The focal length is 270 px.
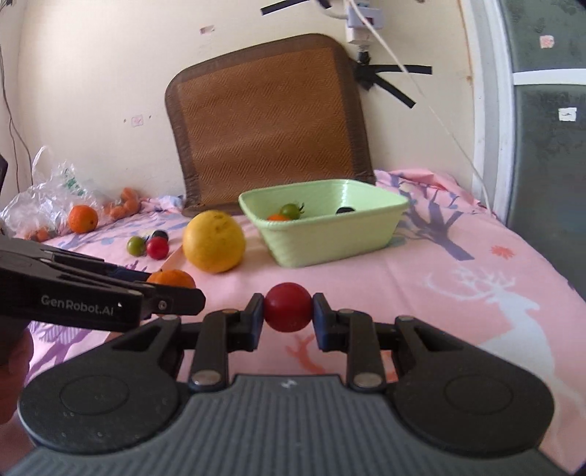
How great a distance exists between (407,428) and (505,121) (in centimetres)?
54.8

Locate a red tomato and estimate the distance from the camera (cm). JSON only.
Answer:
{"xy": [288, 307], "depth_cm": 12.5}

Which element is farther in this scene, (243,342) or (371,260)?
(371,260)

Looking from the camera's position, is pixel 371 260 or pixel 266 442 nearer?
pixel 266 442

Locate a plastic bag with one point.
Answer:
(48, 194)

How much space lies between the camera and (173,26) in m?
0.44

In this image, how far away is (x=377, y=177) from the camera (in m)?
0.50

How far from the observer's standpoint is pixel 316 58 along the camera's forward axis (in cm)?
43.4

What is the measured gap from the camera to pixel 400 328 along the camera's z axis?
0.269 ft

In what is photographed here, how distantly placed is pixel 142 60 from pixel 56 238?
0.45 meters

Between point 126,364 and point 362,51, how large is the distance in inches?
22.17

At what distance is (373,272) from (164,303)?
7.26 inches

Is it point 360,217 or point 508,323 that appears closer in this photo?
point 508,323

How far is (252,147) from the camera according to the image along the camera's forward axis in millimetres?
515

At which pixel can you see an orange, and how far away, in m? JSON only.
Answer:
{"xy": [83, 219], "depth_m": 0.446}

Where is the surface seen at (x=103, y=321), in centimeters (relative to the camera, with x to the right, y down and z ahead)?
(-8.0, 3.8, 9.6)

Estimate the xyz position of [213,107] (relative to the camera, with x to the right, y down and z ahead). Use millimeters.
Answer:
(-146, -257, 497)

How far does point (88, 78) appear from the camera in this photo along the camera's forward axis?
1.606ft

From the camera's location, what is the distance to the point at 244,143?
1.689 ft

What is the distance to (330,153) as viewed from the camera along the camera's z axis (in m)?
0.50
